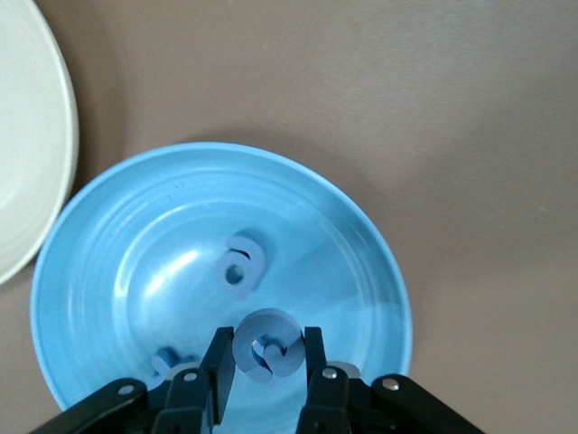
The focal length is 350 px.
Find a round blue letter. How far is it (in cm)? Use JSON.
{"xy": [265, 347], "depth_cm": 14.1}
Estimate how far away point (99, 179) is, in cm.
16.8
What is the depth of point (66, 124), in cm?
16.7
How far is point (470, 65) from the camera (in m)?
0.175
